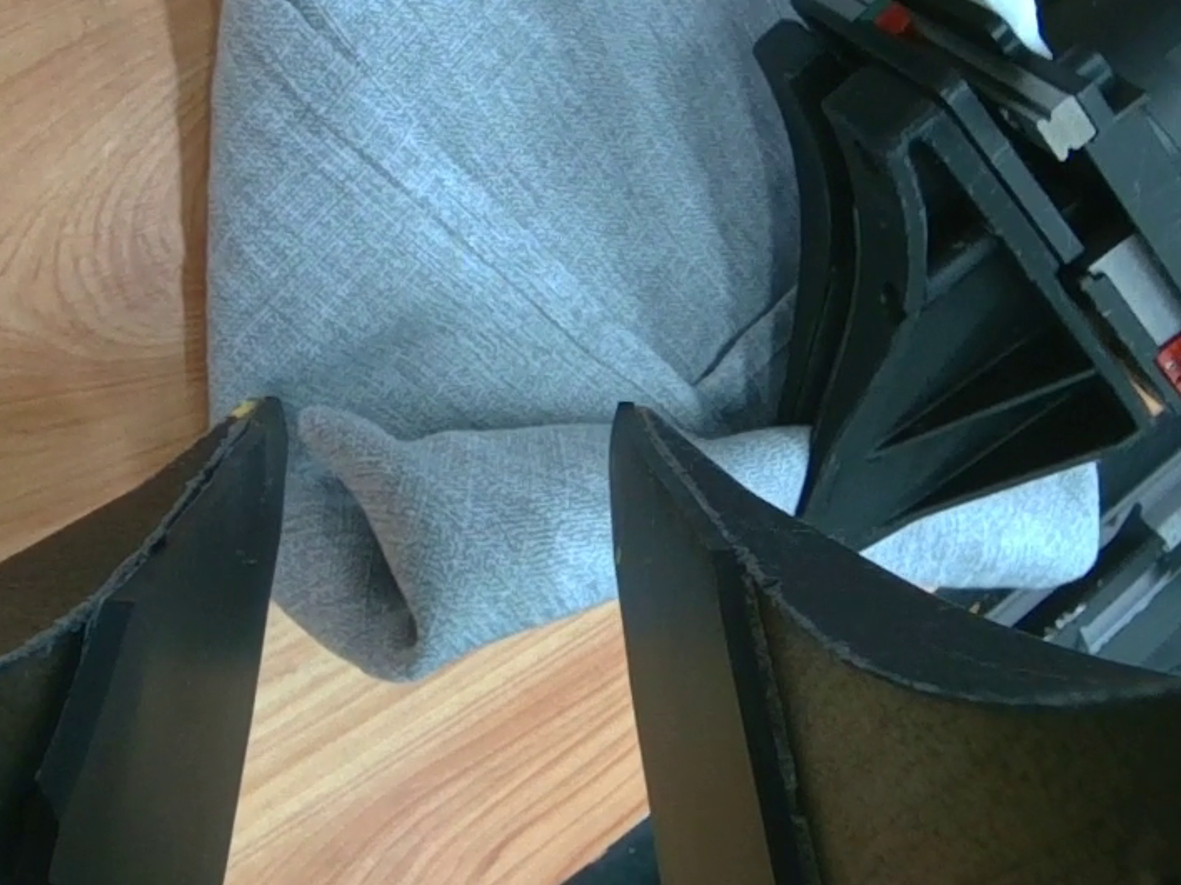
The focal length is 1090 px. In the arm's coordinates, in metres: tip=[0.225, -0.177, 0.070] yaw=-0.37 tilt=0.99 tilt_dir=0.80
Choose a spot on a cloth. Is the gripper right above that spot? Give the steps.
Cloth: at (507, 242)
Where the gripper would land: (315, 405)
Offset right in the image ≈ 0.050 m
Offset up in the image ≈ 0.030 m
Image right, in the arm's axes = (cos(yaw), sin(yaw)) = (cos(-0.37), sin(-0.37)) = (0.932, -0.362)
Image up, in the arm's axes = (-sin(yaw), cos(yaw)) = (0.362, 0.932)
Move = offset right · image right + offset up · image up = 0.050 · (0.932, -0.362) + 0.030 · (0.362, 0.932) = (0.057, 0.010) m
Goal = tip + move = (0.225, -0.177) + (0.057, 0.010) = (0.282, -0.167) m
Length of the move = √(0.057² + 0.010²) = 0.058 m
Lined up (within 0.02 m)? 0.058 ≥ 0.02, so no
